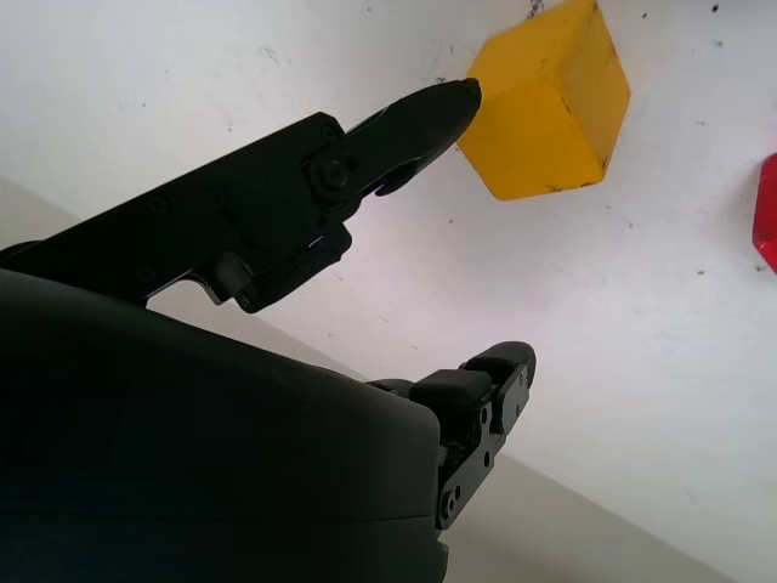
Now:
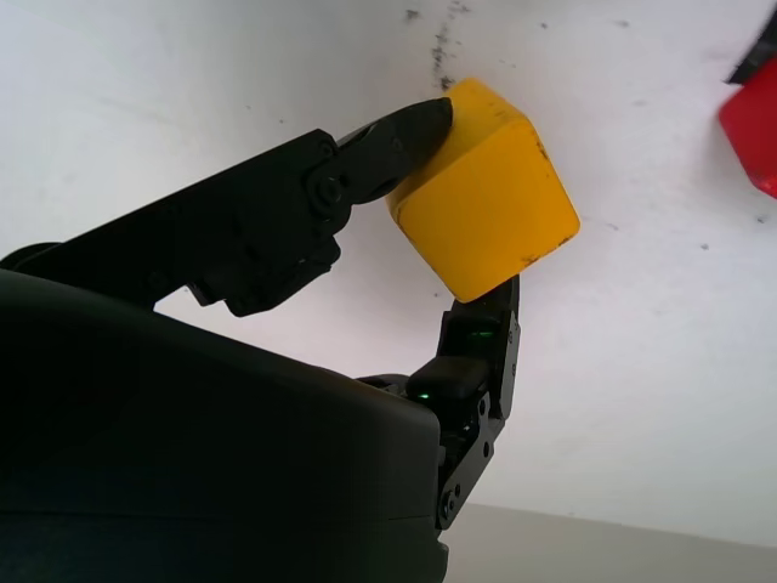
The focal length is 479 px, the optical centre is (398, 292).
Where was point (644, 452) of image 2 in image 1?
[576, 418]
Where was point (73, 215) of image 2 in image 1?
[146, 21]
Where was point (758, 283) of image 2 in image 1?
[731, 320]
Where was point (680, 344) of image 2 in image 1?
[644, 344]
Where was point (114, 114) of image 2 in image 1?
out of view
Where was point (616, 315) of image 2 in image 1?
[599, 299]
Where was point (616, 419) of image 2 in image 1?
[563, 384]
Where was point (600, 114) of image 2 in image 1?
[659, 121]
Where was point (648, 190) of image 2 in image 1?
[673, 204]
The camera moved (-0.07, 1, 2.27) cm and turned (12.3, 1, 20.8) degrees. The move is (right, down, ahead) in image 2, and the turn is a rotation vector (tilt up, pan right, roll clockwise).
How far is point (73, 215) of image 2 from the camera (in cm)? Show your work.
Match in image 1: (146, 21)
Lens distortion: small
Without the rotation = (146, 21) rotated by (-12.3, -1, -20.8) degrees = (96, 238)
Parallax in x = 96 - 73 = 23 px
Pixels from centre = 96 - 398 = -302 px
Depth = (focal length * move right - pixels from centre * move ahead) / parallax = (479 * (-0.07) - (-302) * 2.27) / 23 = (-33.53 - (-685.54)) / 23 = 652.01 / 23 = 28.3 cm
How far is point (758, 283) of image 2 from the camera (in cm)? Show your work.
Match in image 1: (731, 320)
Lens distortion: small
Without the rotation = (731, 320) rotated by (-12.3, -1, -20.8) degrees = (728, 302)
Parallax in x = 728 - 758 = -30 px
Pixels from centre = 728 - 398 = 330 px
Depth = (focal length * move right - pixels from centre * move ahead) / parallax = (479 * (-0.07) - 330 * 2.27) / (-30) = (-33.53 - 749.1) / (-30) = -782.63 / (-30) = 26.1 cm
